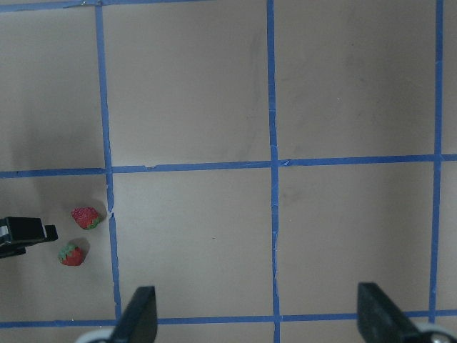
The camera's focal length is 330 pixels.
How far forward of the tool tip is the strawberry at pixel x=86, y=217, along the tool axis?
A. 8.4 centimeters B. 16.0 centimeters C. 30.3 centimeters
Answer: C
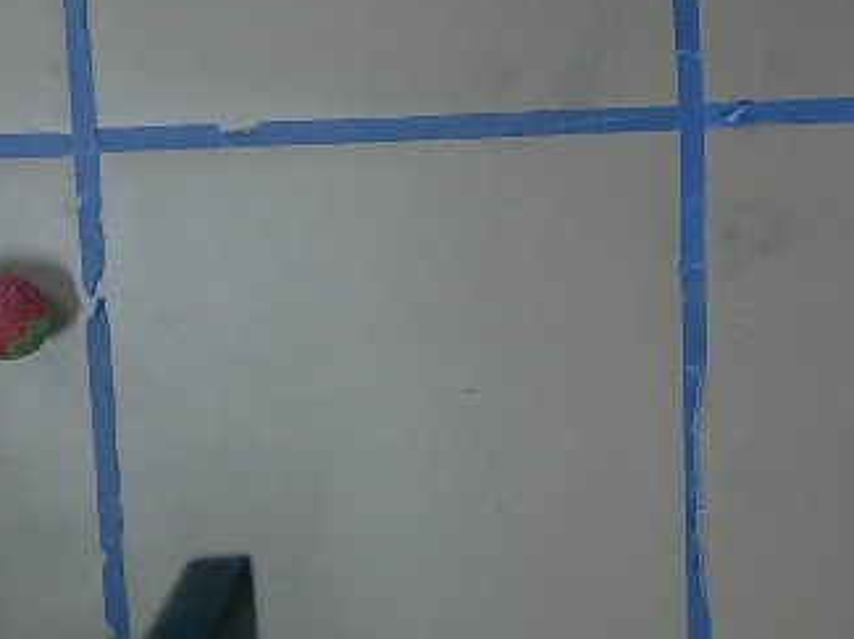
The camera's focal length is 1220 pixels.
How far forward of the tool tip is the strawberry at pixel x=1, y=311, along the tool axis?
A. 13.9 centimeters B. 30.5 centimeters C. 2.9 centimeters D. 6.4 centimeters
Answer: B
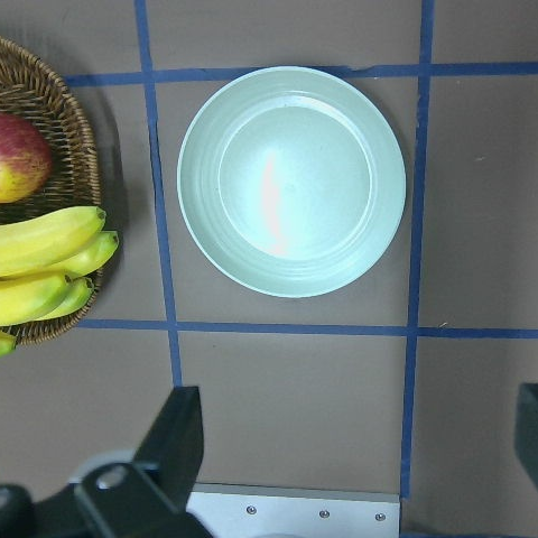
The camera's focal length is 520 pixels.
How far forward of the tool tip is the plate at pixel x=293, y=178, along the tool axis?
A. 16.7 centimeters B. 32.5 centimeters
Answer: B
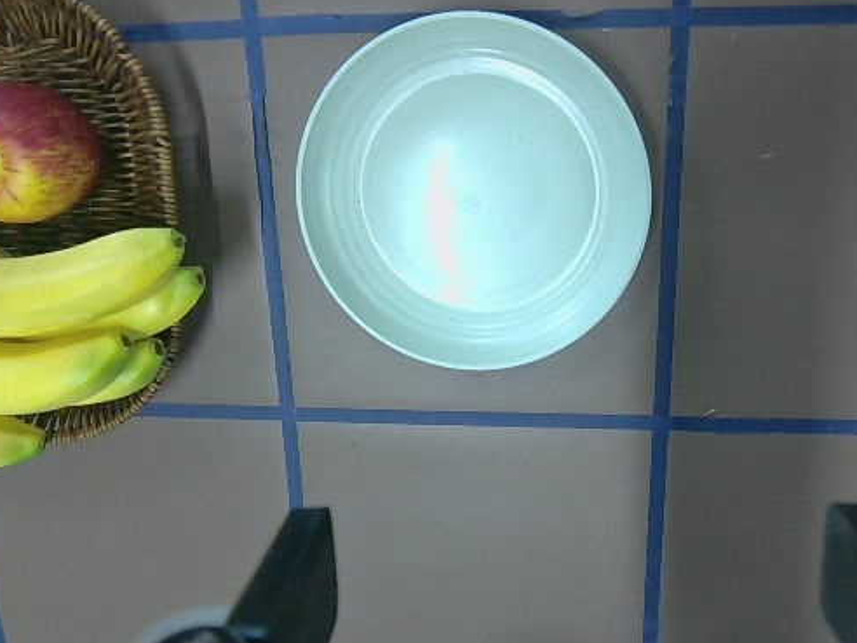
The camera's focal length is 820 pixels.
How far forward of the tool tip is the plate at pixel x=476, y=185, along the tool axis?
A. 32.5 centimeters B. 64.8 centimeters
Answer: A
